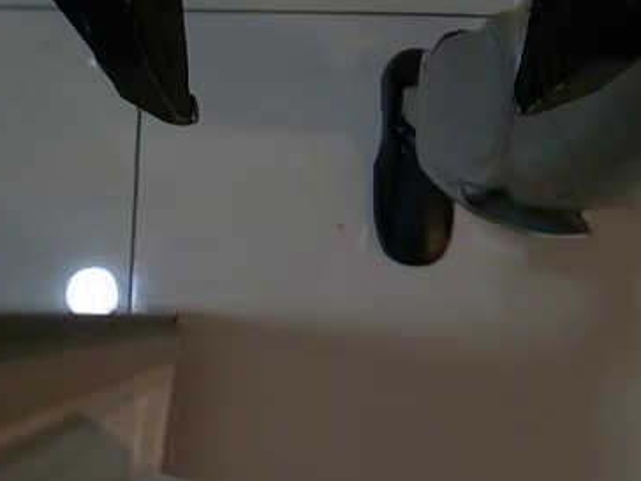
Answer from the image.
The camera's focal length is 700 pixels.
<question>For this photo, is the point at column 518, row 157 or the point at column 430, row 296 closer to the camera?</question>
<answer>The point at column 518, row 157.</answer>
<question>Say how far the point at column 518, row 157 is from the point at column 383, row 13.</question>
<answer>386 mm.</answer>
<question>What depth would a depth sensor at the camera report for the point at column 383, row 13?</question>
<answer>632 mm.</answer>
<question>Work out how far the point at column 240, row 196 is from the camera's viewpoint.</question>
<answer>624 mm.</answer>
